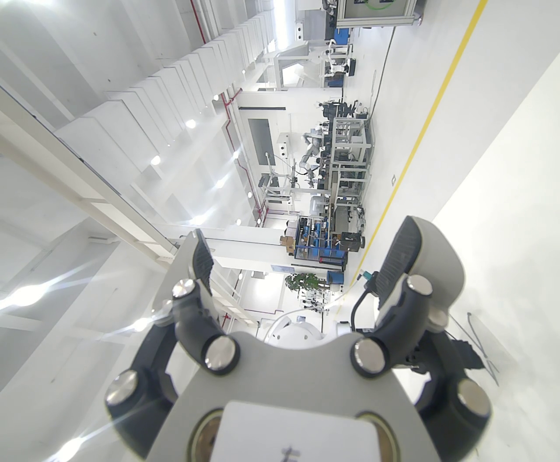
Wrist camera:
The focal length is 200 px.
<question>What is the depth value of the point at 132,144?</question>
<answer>406.6 centimetres</answer>
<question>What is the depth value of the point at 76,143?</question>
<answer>325.3 centimetres</answer>
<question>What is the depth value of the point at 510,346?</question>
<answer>25.6 centimetres</answer>
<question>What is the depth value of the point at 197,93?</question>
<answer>513.7 centimetres</answer>
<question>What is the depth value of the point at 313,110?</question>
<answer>765.8 centimetres</answer>
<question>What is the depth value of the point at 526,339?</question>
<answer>23.7 centimetres</answer>
